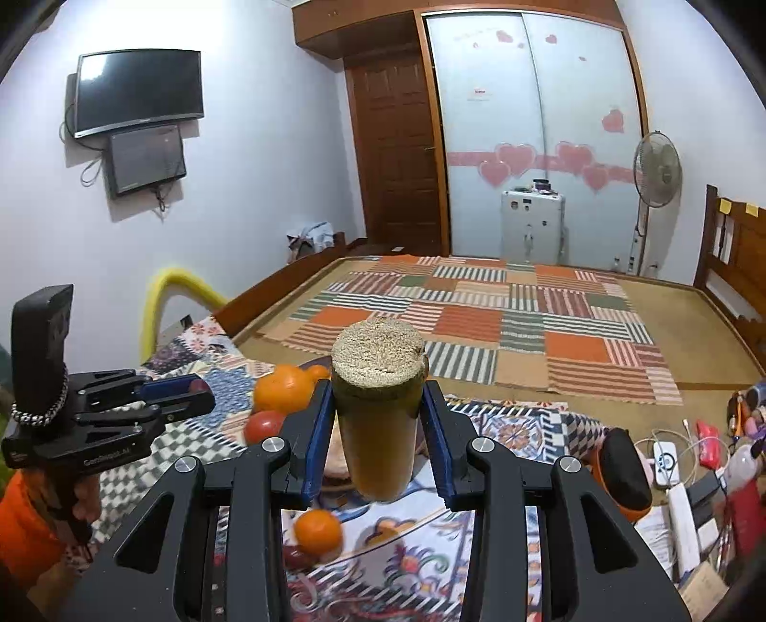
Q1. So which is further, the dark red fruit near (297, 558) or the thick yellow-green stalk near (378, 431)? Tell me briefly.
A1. the dark red fruit

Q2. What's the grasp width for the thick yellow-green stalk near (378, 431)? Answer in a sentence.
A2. I'd say 1.2 inches.

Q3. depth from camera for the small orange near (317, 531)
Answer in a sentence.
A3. The depth is 6.5 inches.

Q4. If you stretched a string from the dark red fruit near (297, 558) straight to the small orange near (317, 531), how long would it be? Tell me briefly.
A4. About 1.2 inches apart.

